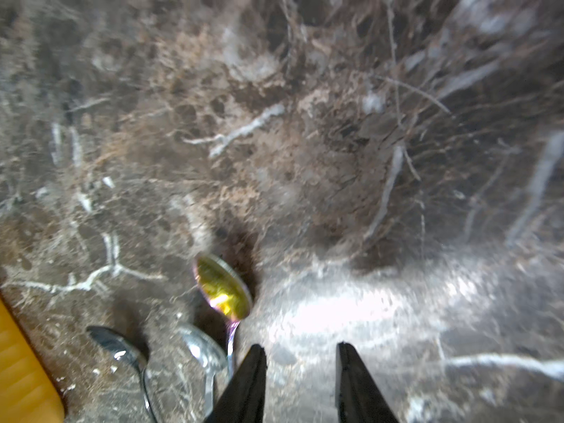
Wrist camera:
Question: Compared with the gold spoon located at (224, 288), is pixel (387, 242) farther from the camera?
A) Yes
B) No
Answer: B) No

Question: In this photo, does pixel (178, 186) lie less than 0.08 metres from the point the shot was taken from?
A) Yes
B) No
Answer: B) No

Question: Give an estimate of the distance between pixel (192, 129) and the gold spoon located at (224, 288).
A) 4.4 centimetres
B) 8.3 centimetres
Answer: B) 8.3 centimetres

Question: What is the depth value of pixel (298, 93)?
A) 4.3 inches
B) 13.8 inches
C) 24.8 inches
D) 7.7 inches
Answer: A) 4.3 inches

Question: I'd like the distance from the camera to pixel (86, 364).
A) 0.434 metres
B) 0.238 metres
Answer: B) 0.238 metres

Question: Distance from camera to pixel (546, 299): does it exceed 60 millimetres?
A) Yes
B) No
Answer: A) Yes

